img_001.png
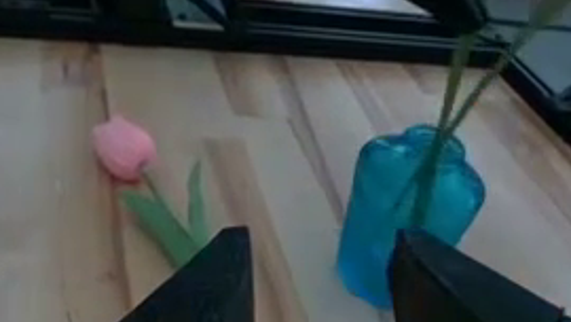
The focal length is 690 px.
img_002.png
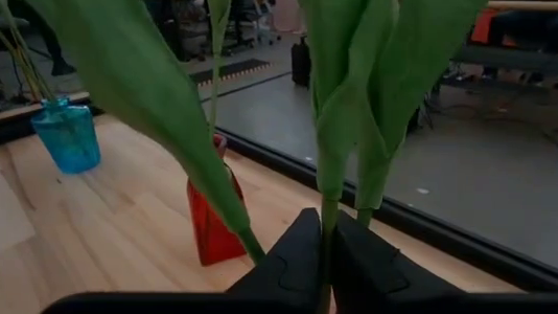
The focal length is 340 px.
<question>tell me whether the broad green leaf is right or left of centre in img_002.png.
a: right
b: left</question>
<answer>b: left</answer>
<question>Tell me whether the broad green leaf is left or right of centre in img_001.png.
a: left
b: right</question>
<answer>a: left</answer>
